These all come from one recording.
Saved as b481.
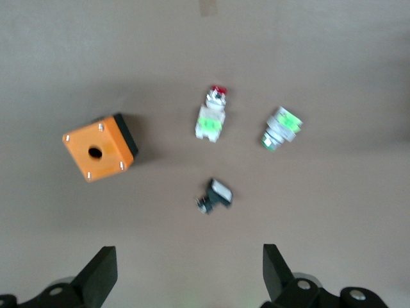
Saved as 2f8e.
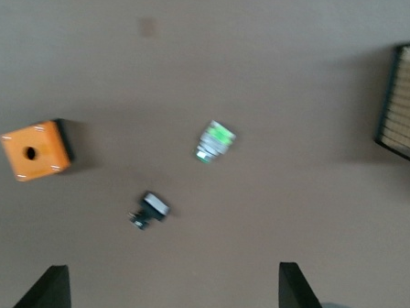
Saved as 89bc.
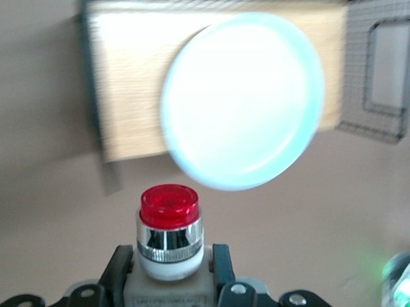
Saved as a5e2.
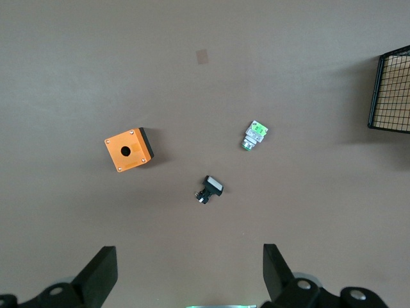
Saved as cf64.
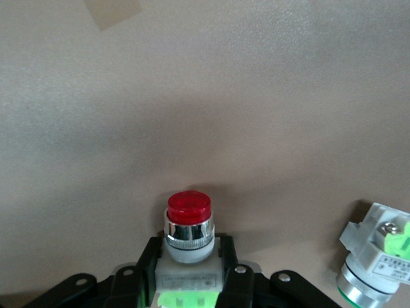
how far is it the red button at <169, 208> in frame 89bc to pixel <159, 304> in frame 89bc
39 millimetres
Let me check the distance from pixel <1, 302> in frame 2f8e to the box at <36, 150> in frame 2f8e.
352 millimetres
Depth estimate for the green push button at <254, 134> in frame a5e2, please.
549 millimetres
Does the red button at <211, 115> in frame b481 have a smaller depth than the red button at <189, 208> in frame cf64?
no
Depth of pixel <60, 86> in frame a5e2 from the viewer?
575 millimetres
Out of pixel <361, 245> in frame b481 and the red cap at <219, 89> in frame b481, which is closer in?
the red cap at <219, 89> in frame b481
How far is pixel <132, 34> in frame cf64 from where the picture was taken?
122 millimetres
